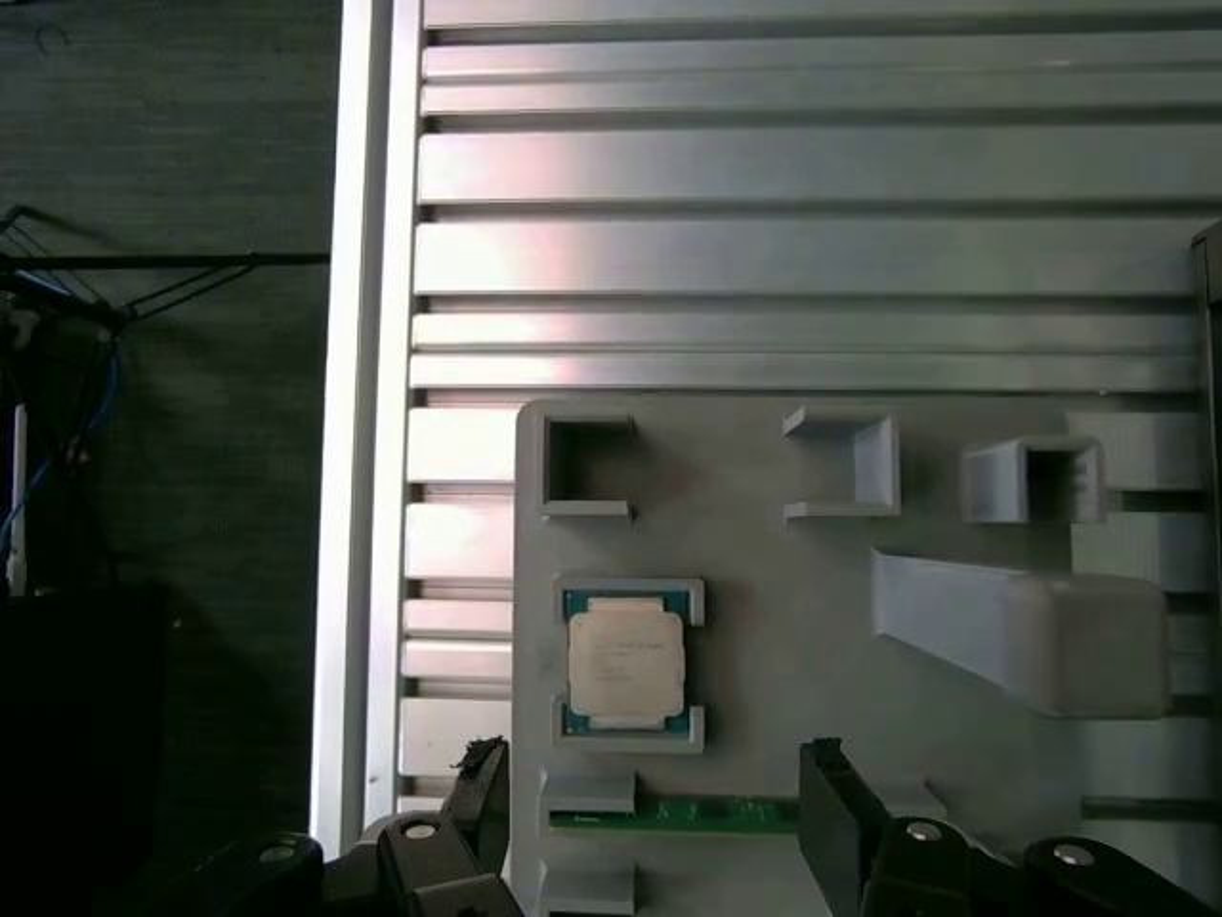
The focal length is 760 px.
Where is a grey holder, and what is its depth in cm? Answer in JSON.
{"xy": [1072, 644], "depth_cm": 15.6}
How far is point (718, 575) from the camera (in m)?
0.299
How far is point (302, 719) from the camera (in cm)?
115.4
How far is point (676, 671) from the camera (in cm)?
28.3
